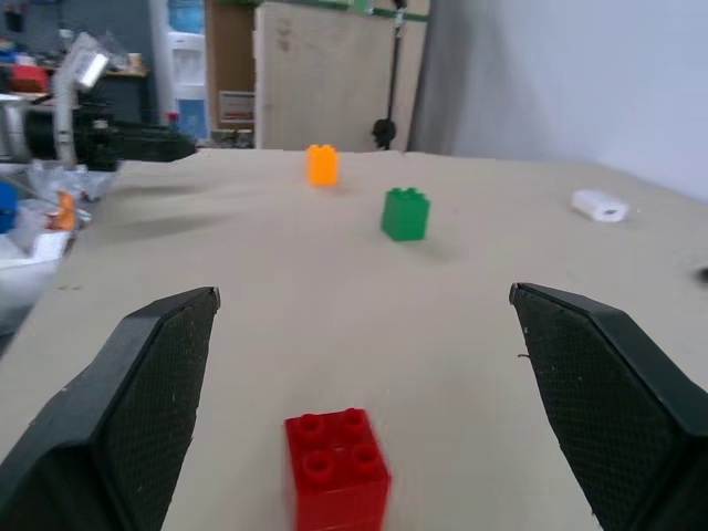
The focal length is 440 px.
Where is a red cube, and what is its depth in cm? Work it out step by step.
Position in the image: (337, 470)
Endpoints: (293, 476), (386, 467)
Span in pixels = sqrt((386 - 293)^2 + (476 - 467)^2) = 93 px
Physical span: about 3.0 cm
Depth = focal length * physical span / span in pixels = 440 * 3.0 / 93 = 14.2 cm
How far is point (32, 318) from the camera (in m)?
0.25
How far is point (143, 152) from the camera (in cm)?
40.6
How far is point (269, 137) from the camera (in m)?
1.18
